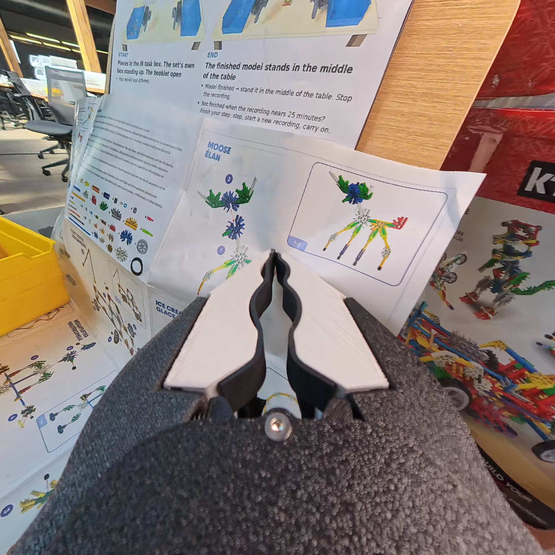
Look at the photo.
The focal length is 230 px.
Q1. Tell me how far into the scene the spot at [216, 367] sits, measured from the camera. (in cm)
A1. ~6.9 centimetres.

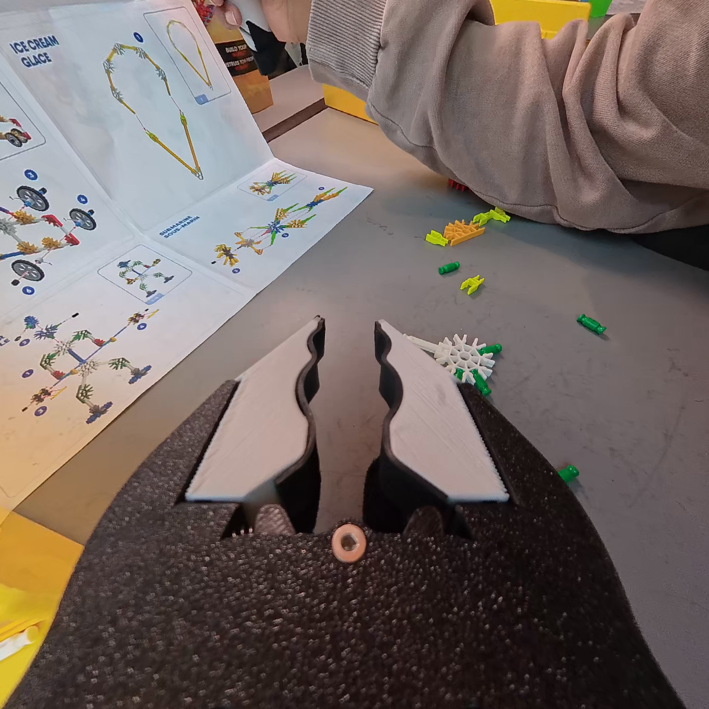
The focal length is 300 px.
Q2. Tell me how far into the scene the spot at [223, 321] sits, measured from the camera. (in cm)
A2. ~22.8 centimetres.

